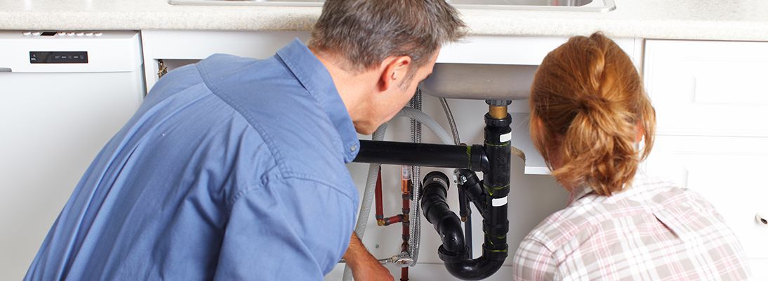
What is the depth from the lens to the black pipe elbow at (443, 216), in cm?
175.4
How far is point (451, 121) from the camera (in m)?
1.845
